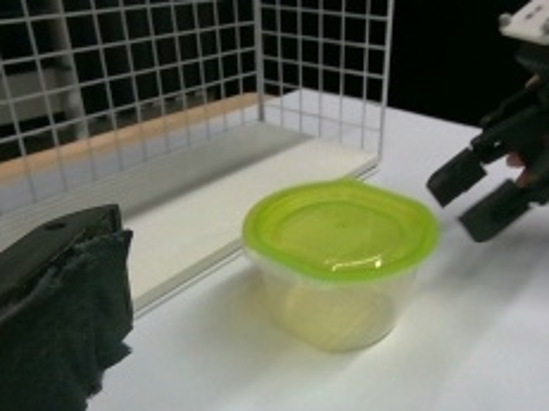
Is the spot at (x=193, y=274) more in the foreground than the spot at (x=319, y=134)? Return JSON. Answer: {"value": true}
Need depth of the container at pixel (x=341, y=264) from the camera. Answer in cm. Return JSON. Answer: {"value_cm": 25.7}
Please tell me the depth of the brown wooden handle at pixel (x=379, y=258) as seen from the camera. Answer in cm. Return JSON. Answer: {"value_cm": null}
